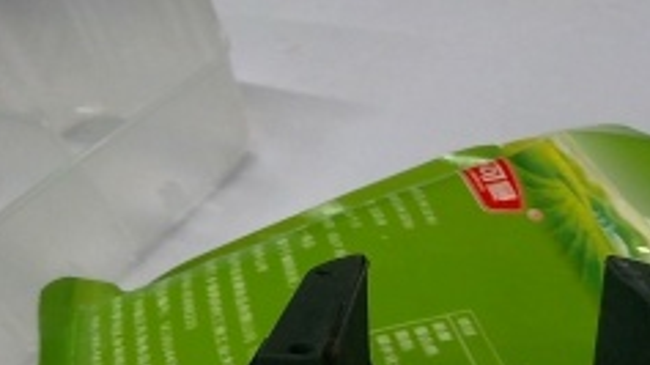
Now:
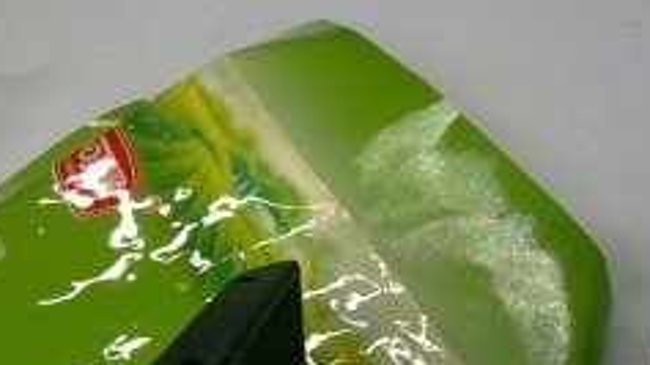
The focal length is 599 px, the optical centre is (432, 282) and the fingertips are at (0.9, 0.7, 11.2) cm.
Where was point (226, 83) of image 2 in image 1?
[573, 150]
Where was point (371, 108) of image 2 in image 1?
out of view
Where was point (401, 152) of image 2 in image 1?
out of view
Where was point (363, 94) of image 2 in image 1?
out of view
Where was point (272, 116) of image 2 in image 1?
[611, 181]
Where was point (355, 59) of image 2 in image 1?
out of view
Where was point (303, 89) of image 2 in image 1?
[632, 169]
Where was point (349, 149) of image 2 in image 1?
out of view
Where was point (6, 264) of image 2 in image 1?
[439, 228]
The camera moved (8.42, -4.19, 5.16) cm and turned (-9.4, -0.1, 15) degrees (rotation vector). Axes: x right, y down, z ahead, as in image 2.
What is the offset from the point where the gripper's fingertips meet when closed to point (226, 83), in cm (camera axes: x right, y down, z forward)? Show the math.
Same point in image 1: (573, 150)
Lens distortion: small
Without the rotation = (573, 150) rotated by (9.4, 0.1, -15) degrees = (528, 8)
Parallax in x = 528 - 226 = 302 px
Pixels from centre = 528 - 432 = 96 px
Depth = (focal length * move right - pixels from centre * move ahead) / parallax = (599 * 8.42 - 96 * 5.16) / 302 = (5043.58 - 495.36) / 302 = 4548.22 / 302 = 15.1 cm
Right of the camera = (x - centre x) * depth / focal length = (226 - 432) * 15.1 / 599 = -5.2 cm
Down from the camera = (y - centre y) * depth / focal length = (83 - 282) * 15.1 / 599 = -5.0 cm
Offset = (right, down, depth) - fingertips = (-5.2, -5.0, 15.1) - (0.9, 0.7, 11.2) = (-6.1, -5.7, 3.9) cm
Between the fingers? no
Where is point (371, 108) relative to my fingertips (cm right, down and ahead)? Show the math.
Same point in image 1: out of view, so can't triangulate
Depth by eye: about 13.6 cm
Right of the camera = (x - centre x) * depth / focal length = (371 - 432) * 13.6 / 599 = -1.4 cm
Down from the camera = (y - centre y) * depth / focal length = (108 - 282) * 13.6 / 599 = -4.0 cm
Offset = (right, down, depth) - fingertips = (-1.4, -4.0, 13.6) - (0.9, 0.7, 11.2) = (-2.3, -4.7, 2.4) cm
Between the fingers? no
